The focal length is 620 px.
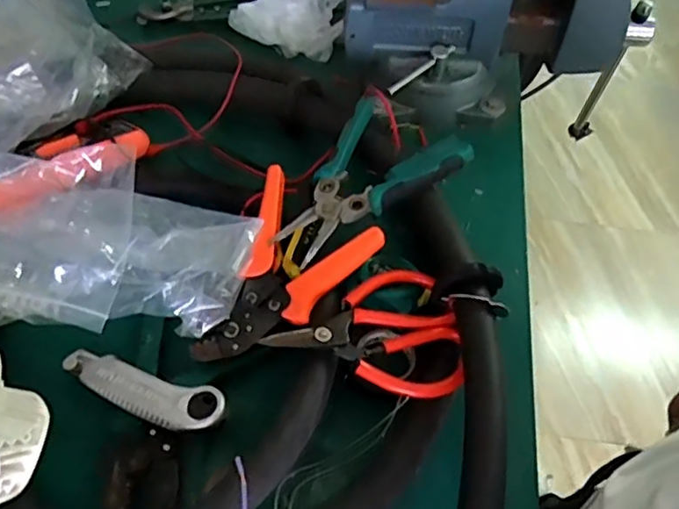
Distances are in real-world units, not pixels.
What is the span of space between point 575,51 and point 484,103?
113mm

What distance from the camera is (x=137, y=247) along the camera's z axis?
0.526 metres

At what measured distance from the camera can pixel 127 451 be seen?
499 mm

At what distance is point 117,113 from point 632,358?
51.80 inches

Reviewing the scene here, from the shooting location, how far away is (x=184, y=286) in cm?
51.9

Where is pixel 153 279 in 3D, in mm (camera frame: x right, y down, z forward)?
(-156, 21, 526)

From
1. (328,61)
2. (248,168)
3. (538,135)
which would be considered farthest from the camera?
(538,135)

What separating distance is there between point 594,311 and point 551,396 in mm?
288

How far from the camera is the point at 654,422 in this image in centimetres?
136.5

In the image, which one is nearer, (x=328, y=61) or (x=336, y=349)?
(x=336, y=349)

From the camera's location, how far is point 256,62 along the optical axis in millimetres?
723

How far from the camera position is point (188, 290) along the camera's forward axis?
52.0cm

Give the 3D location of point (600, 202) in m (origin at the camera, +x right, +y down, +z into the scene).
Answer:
(0.745, -0.149, 1.756)

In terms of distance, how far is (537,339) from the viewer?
5.067 ft

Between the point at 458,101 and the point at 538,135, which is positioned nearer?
the point at 458,101

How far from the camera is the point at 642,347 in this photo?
1.492m

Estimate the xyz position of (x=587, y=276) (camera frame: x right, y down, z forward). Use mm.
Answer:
(653, 59, 1624)

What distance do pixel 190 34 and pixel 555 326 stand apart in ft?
3.837

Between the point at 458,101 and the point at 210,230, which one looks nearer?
the point at 210,230

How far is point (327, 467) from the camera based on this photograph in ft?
1.643

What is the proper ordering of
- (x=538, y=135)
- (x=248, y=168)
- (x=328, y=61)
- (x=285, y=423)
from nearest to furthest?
(x=285, y=423), (x=248, y=168), (x=328, y=61), (x=538, y=135)

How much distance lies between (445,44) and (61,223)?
435mm

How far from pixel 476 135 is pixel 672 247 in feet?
4.030
